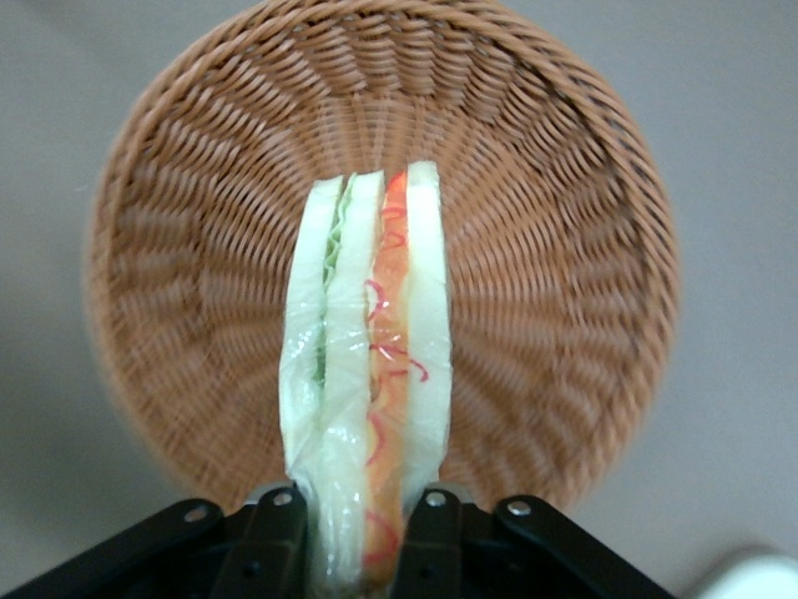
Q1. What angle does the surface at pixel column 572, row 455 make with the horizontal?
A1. 63°.

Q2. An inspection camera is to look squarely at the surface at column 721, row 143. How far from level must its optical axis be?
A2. 90°.

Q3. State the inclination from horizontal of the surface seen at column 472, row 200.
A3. 3°.

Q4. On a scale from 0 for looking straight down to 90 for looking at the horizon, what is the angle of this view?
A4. 10°.

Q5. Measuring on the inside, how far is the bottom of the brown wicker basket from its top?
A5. 4.5 cm.

